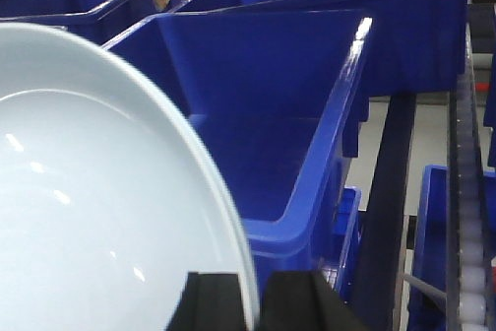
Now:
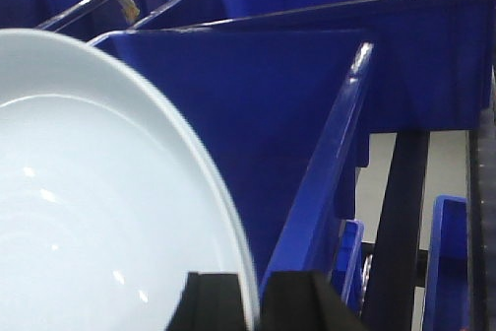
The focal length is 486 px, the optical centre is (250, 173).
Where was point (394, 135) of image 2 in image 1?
[386, 101]
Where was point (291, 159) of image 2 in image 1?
[304, 118]
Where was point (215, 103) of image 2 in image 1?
[240, 73]
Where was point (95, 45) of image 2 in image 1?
[145, 24]
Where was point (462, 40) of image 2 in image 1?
[441, 18]
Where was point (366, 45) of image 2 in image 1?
[366, 21]
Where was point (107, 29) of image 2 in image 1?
[141, 15]
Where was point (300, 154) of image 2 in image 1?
[311, 114]
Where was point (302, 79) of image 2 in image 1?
[314, 50]
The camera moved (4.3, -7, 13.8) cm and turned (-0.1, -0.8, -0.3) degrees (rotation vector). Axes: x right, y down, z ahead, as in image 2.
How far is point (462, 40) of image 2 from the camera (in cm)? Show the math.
Same point in image 1: (441, 18)
Lens distortion: small
With the camera's turn undone = (441, 18) rotated by (0.1, 0.8, 0.3) degrees = (450, 17)
Disparity in y = 17 - 40 = -23 px
Pixels from centre = 17 - 173 = -156 px
Depth = (focal length · move down - pixels from centre · move ahead) / disparity = (486 · (-7) - (-156) · 13.8) / (-23) = (-3402 - (-2152.8)) / (-23) = -1249.2 / (-23) = 54.3 cm
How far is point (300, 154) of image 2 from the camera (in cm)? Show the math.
Same point in image 1: (311, 114)
Lens distortion: small
With the camera's turn undone = (311, 114) rotated by (0.1, 0.8, 0.3) degrees = (318, 113)
Disparity in y = 113 - 154 = -41 px
Pixels from centre = 113 - 173 = -60 px
Depth = (focal length · move down - pixels from centre · move ahead) / disparity = (486 · (-7) - (-60) · 13.8) / (-41) = (-3402 - (-828)) / (-41) = -2574 / (-41) = 62.8 cm
